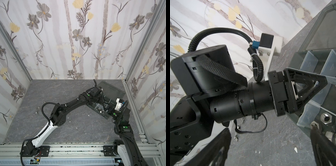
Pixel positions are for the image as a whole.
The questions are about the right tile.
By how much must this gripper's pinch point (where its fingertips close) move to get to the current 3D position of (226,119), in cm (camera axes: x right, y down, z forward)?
(-6.0, 1.1, 8.0)

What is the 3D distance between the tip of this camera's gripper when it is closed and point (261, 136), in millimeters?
367

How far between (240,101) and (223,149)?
8.1cm

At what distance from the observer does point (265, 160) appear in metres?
0.344

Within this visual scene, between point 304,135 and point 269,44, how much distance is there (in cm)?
24.0

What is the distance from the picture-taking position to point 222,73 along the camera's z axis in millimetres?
133

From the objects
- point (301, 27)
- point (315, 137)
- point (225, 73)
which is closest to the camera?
point (315, 137)

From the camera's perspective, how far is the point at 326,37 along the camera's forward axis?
270mm

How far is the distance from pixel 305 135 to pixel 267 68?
20.5cm

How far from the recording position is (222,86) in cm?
15.0

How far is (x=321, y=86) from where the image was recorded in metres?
0.143

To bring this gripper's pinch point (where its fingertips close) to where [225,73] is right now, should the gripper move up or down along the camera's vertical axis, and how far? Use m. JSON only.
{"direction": "up", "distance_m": 0.060}

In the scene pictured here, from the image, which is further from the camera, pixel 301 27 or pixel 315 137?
pixel 301 27

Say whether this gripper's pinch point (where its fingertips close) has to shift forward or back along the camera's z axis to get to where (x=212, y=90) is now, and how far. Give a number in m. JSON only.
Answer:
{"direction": "forward", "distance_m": 0.055}

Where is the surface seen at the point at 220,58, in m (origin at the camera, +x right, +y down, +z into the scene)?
(-0.043, -0.033, 0.142)

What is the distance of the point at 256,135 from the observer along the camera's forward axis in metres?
0.455

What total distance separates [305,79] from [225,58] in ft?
0.437

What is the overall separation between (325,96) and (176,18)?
0.840 metres

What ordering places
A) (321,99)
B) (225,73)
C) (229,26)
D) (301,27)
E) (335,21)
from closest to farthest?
(225,73) → (321,99) → (335,21) → (301,27) → (229,26)

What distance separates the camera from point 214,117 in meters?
0.173

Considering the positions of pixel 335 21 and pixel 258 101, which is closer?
pixel 258 101

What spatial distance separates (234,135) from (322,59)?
2.309ft

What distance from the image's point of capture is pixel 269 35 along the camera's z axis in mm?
180

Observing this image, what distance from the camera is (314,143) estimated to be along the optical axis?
8.2cm

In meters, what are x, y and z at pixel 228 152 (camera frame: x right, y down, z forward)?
(-0.155, 0.443, 0.696)

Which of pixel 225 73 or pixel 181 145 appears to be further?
pixel 181 145

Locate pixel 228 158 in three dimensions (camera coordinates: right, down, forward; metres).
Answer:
(-0.150, 0.458, 0.665)
